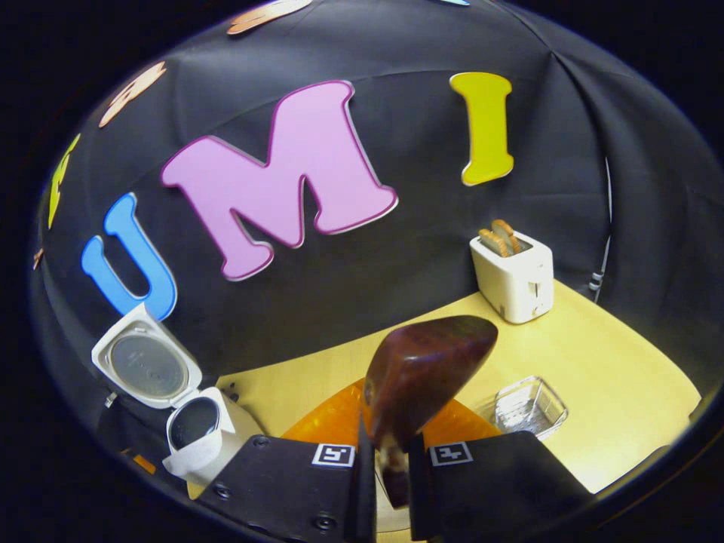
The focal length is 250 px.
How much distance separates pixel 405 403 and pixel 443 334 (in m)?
0.026

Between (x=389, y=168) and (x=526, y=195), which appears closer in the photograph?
(x=389, y=168)

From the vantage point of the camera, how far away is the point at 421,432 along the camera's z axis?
7.3 cm

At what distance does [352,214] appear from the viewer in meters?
0.416

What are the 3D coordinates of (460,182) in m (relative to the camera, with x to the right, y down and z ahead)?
(0.196, -0.208, 0.435)

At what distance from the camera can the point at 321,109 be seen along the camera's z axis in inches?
11.90

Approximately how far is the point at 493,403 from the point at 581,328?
0.264 meters

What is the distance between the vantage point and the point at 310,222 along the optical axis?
1.348ft

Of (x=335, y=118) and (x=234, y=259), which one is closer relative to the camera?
(x=335, y=118)

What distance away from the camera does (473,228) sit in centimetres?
50.6

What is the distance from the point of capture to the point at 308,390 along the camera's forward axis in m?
0.515

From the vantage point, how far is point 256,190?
35.4 centimetres

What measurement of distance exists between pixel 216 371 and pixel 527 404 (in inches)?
31.68

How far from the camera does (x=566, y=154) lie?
14.57 inches

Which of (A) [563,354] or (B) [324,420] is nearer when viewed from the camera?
(B) [324,420]

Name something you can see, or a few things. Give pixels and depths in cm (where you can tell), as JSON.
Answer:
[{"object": "cooker", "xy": [199, 430]}, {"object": "spoon", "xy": [425, 369], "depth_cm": 5.6}, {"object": "toaster", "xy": [514, 275], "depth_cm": 39.4}, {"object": "glass holder", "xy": [527, 407]}]

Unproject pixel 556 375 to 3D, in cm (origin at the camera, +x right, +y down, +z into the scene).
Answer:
(33.9, 20.9, 28.7)

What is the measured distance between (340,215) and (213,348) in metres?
0.516
